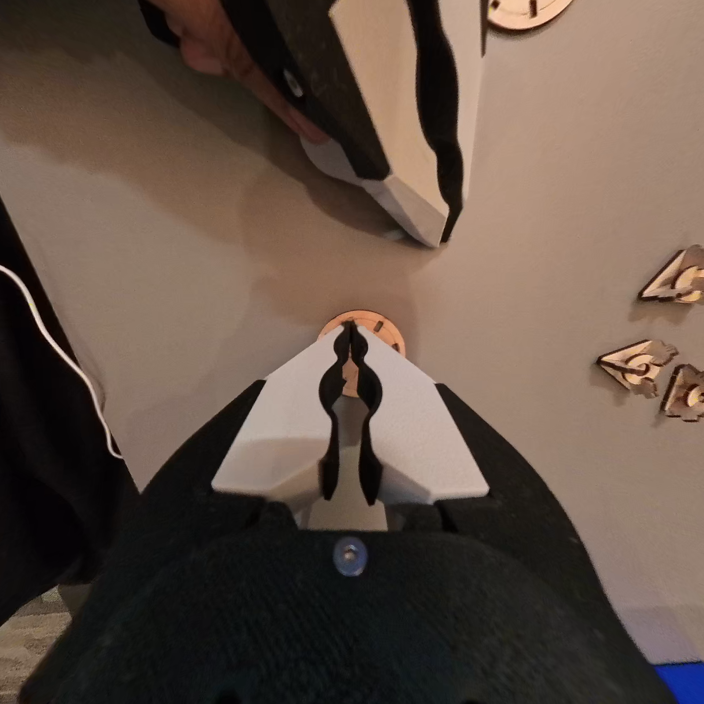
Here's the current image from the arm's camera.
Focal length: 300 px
Give me the range from the camera to point (x=57, y=224). I need it in cm.
15.9cm
Which one is closer to the lens, point (x=380, y=356) or point (x=79, y=488), in this image?
point (x=380, y=356)
Identify whichever of point (x=695, y=183) and point (x=550, y=682) lies farther from the camera.
point (x=695, y=183)
